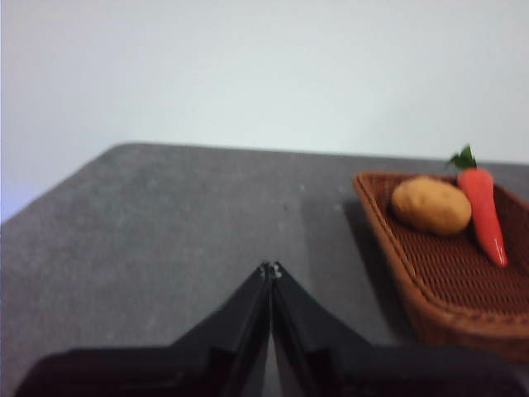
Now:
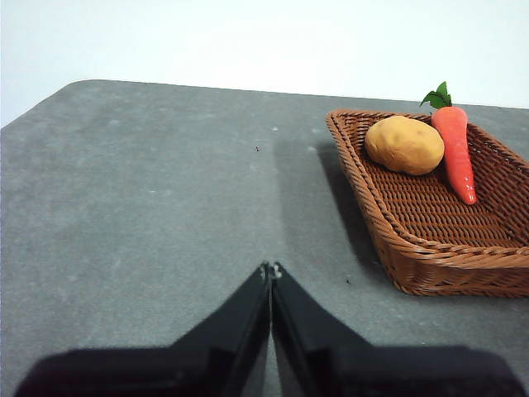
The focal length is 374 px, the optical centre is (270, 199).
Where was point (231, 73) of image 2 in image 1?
[260, 135]
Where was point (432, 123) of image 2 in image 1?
[458, 184]
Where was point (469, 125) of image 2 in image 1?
[496, 187]
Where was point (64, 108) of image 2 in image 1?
[108, 170]
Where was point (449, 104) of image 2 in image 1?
[474, 167]
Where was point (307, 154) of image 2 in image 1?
[333, 213]
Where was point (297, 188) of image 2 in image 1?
[325, 247]
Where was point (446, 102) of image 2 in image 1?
[471, 165]
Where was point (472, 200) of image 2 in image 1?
[503, 263]
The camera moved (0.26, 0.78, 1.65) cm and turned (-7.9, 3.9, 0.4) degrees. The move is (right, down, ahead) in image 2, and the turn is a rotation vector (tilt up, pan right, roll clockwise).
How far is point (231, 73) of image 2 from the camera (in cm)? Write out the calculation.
Same point in image 1: (260, 135)
Lens distortion: small
With the camera's turn undone = (260, 135) rotated by (7.9, -3.9, -0.4) degrees = (233, 80)
Shift in y = 80 - 73 = 7 px, too small to triangulate
Estimated depth ~ 72.0 cm
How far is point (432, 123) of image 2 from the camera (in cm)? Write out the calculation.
Same point in image 1: (458, 184)
Lens distortion: small
With the camera's turn undone = (458, 184) rotated by (7.9, -3.9, -0.4) degrees = (429, 132)
Shift in y = 132 - 123 = 9 px, too small to triangulate
Estimated depth ~ 47.2 cm
